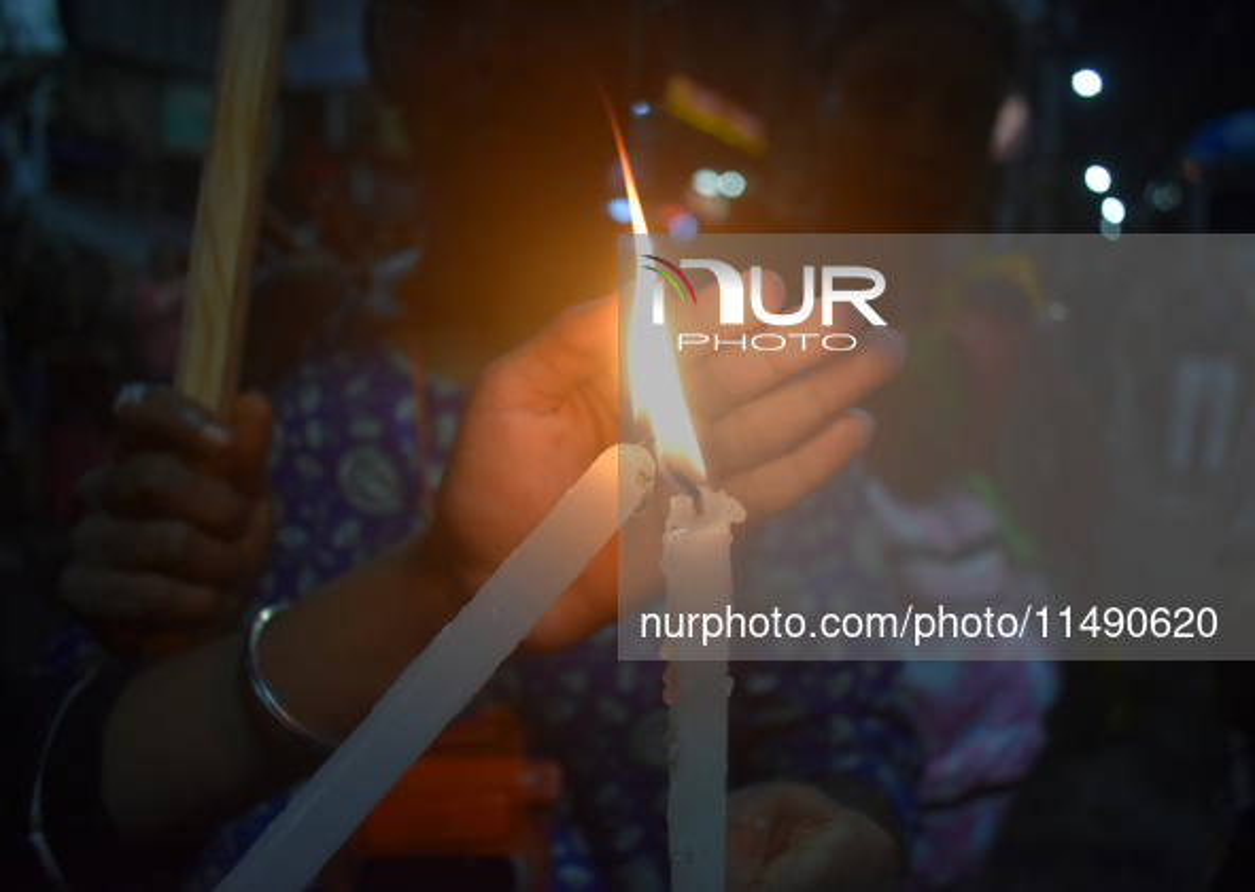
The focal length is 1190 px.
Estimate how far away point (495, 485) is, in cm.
43.9
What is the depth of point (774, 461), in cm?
41.5
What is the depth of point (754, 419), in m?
0.399
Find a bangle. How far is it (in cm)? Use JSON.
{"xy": [268, 695], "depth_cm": 44.7}
